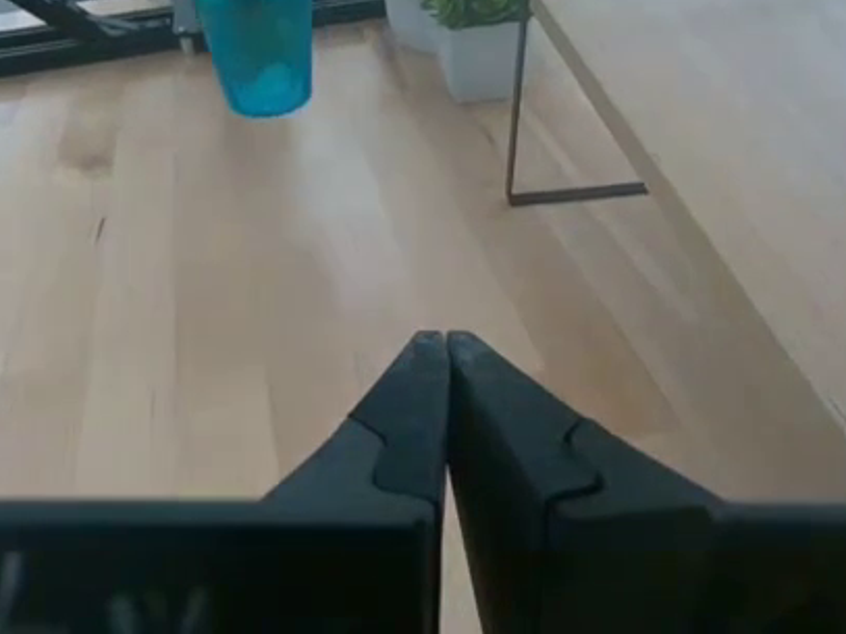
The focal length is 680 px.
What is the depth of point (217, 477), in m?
0.31
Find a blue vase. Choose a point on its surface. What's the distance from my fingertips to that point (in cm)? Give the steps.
Where the fingertips would meet: at (441, 369), depth: about 10.9 cm
Blue vase: at (256, 1), depth: about 37.5 cm
Ahead = object depth - fingertip depth = 37.5 - 10.9 = 26.6 cm
Right of the fingertips: about -7.7 cm
Down from the fingertips: about -15.9 cm
Straight-line distance = sqrt(ahead^2 + right^2 + down^2) = sqrt(26.6^2 + (-7.7)^2 + (-15.9)^2) = 31.9 cm
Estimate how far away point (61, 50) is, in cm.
65.6
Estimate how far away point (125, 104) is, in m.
0.59
